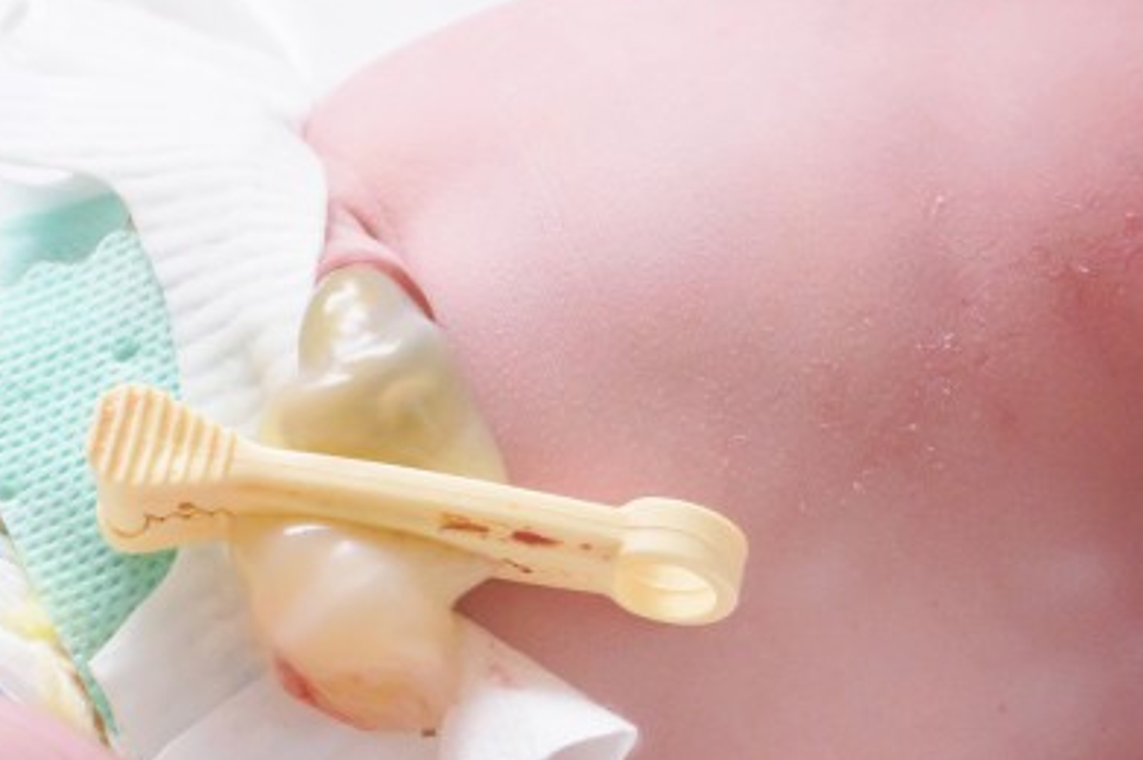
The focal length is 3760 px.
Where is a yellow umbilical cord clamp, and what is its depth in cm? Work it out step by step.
Location: (445, 510)
Endpoints: (89, 451), (743, 568)
Span in pixels = √((743 − 89)² + (568 − 451)²) = 664 px
Real span ≈ 5.6 cm
Distance = focal length × real span ÷ span in pixels = 3760 × 5.6 ÷ 664 = 31.7 cm
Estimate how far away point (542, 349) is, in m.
0.331
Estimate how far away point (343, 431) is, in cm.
32.4
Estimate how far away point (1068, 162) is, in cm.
33.4
